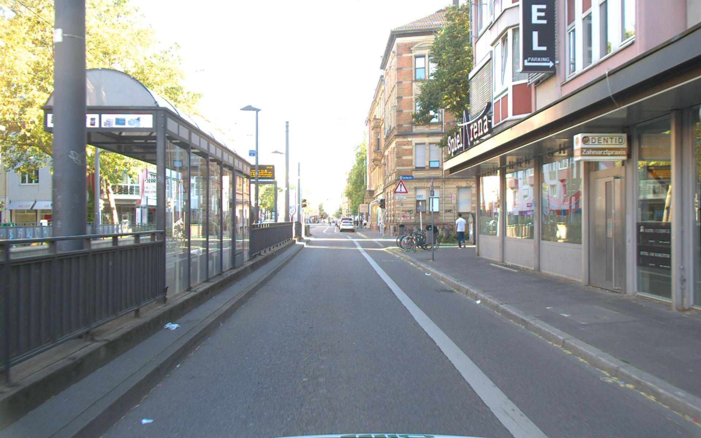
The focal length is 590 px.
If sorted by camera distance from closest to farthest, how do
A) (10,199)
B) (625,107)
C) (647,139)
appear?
(625,107)
(647,139)
(10,199)

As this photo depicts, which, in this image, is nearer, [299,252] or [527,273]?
[527,273]

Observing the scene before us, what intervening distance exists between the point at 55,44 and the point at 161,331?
11.0ft

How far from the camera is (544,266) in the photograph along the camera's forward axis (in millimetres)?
15528

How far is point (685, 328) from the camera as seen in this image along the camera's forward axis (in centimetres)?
776

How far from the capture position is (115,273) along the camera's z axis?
612 cm

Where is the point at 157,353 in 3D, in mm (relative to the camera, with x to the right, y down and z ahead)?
(-2069, 1370, 6128)

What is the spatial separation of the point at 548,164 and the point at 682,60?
8457 millimetres

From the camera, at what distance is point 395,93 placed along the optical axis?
53.2 m

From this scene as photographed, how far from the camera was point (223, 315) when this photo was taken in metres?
8.79

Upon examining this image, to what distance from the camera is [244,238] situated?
55.0 ft

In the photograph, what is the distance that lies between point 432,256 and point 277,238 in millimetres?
6280

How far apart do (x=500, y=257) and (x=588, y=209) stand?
23.2 feet

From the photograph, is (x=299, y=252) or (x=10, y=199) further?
(x=10, y=199)

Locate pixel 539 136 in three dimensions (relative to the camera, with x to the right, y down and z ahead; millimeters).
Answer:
(4015, -1652, 12945)

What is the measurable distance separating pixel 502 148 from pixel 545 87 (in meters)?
1.82

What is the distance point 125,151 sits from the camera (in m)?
11.0

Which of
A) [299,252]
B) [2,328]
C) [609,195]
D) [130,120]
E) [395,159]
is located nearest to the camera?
[2,328]

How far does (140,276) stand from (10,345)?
2863 millimetres

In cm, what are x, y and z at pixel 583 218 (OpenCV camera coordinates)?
(480, 6, 1243)

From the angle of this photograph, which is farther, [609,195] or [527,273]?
[527,273]

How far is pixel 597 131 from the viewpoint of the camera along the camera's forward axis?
11.6 metres

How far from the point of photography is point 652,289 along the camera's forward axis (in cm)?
1238
